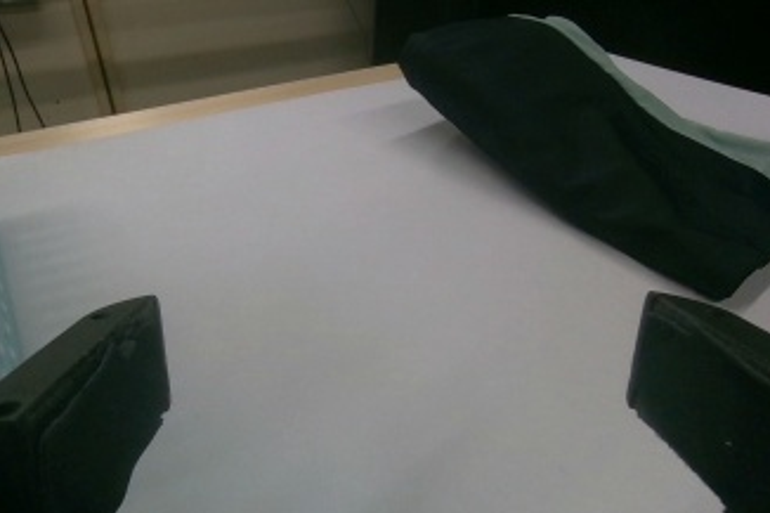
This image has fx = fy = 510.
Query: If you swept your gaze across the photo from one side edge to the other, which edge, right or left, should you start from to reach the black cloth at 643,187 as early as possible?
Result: Right.
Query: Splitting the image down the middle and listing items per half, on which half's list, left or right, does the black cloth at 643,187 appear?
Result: Right.
